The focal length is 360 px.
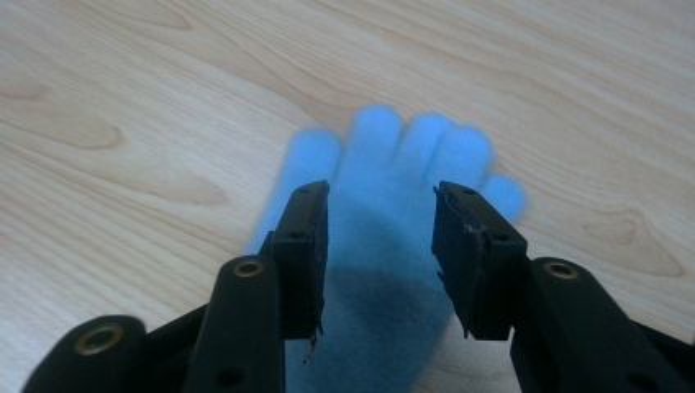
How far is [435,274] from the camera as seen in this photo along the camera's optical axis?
10.1cm

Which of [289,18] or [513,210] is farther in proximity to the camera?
[289,18]

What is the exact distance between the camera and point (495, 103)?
15.9 centimetres

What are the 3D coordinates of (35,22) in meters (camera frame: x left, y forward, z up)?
(0.142, 0.161, 0.079)

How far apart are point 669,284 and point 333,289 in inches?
4.97

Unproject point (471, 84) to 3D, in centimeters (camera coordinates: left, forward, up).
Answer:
(-5.7, 16.2, 5.1)

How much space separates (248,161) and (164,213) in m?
0.036

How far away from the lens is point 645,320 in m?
0.124

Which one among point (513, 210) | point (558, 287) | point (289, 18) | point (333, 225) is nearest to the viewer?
point (558, 287)

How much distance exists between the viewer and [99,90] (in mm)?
148

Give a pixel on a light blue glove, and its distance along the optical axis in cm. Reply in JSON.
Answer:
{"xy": [386, 164], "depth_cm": 13.2}

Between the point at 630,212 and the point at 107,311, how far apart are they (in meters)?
0.195

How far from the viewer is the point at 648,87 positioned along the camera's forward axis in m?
0.168

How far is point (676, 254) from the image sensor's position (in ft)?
0.442

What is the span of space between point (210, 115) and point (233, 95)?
1.3cm

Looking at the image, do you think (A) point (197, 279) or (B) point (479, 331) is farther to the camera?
(A) point (197, 279)

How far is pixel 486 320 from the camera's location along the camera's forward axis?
7.6 centimetres

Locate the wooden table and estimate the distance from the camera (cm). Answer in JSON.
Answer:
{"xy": [123, 74], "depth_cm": 15.3}

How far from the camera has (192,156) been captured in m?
0.139
